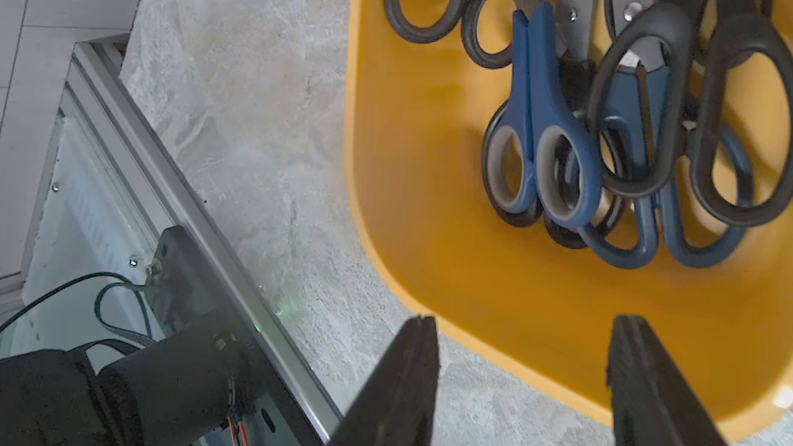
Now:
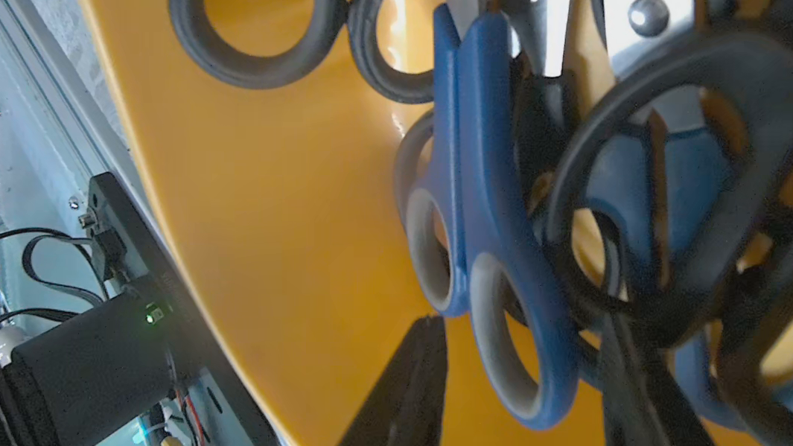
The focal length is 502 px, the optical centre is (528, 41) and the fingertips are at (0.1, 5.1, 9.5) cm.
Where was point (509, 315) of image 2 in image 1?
[559, 165]
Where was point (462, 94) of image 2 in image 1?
[531, 49]
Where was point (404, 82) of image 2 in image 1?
[491, 55]
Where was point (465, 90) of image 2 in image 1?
[533, 46]
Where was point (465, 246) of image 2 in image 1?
[533, 138]
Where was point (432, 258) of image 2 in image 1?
[503, 173]
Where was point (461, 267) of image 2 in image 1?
[529, 158]
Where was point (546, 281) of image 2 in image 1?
[587, 138]
